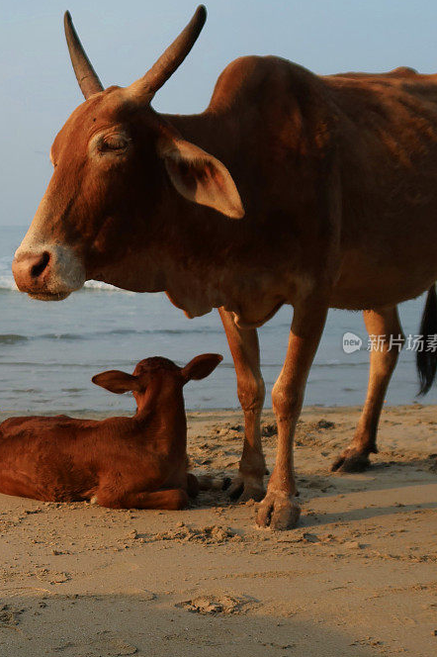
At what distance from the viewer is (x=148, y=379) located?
4933 millimetres

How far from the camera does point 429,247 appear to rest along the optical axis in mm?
5530

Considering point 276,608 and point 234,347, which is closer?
point 276,608

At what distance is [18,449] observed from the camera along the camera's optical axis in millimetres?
4908

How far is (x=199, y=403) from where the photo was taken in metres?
8.74

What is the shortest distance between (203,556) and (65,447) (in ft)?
3.58

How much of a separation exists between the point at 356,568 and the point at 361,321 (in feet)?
41.7

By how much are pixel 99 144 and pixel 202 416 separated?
13.5 ft

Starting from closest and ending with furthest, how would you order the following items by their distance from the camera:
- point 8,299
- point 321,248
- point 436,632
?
1. point 436,632
2. point 321,248
3. point 8,299

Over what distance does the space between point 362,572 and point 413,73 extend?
4.09 m

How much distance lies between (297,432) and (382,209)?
7.79ft

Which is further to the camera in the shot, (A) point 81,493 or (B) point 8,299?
(B) point 8,299

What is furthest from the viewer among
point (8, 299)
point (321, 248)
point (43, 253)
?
point (8, 299)

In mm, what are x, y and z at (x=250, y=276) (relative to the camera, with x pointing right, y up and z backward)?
(156, 252, -4592)

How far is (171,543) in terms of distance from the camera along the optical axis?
421 cm

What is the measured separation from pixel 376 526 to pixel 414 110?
2573 mm

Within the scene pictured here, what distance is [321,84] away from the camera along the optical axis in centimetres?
509

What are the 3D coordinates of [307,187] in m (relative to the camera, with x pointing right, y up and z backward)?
(0.44, 0.69, -4.61)

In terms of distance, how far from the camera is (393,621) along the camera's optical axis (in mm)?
3237

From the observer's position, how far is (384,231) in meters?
5.18

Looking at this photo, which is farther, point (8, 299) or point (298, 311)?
point (8, 299)

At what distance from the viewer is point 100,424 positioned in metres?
4.83

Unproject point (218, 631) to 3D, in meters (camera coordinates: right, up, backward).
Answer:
(0.00, -1.01, -3.13)
